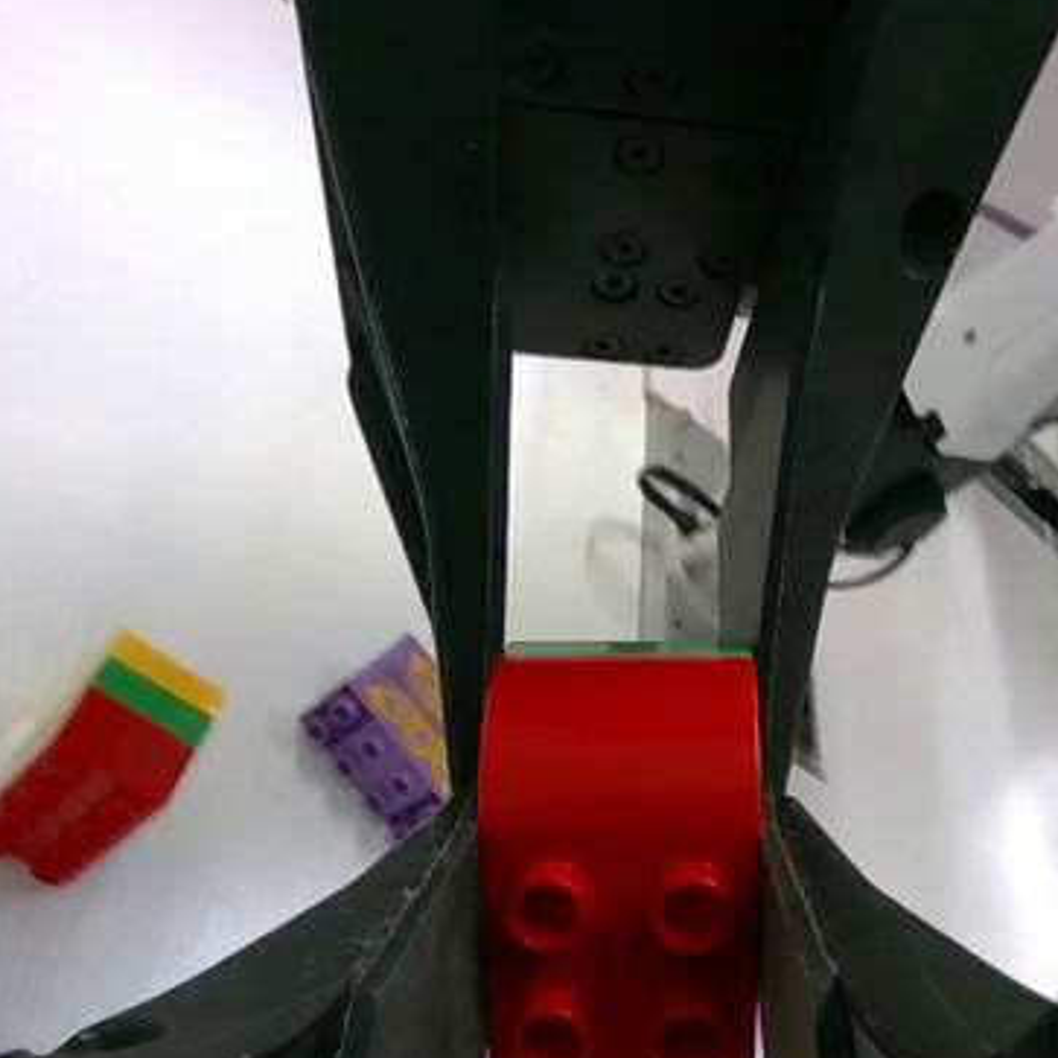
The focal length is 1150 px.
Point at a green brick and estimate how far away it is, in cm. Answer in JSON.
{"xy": [118, 677], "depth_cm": 29.0}
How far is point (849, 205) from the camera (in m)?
0.13
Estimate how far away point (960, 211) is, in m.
0.13
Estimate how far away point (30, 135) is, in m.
0.42
